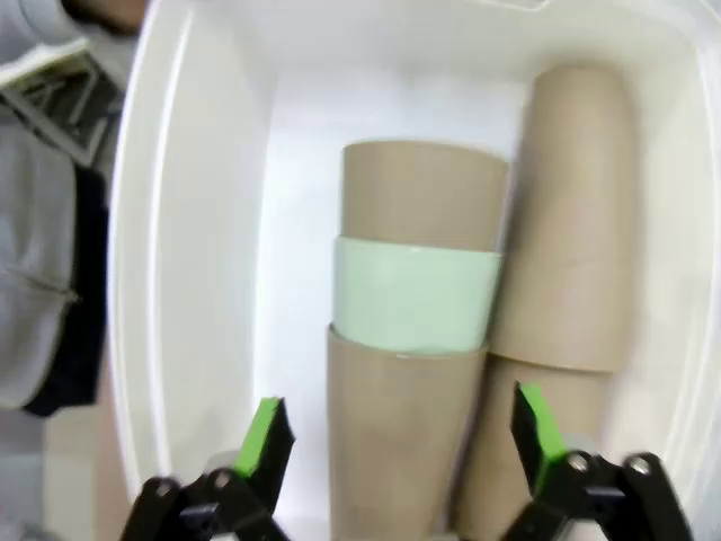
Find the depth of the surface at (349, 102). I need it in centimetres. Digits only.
24.4
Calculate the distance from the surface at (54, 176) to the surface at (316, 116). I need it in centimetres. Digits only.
43.2
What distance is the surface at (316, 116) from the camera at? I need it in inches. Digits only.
9.7
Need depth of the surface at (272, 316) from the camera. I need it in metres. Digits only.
0.253
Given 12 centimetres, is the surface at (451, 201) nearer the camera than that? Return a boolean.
False
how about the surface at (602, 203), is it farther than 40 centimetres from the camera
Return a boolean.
False
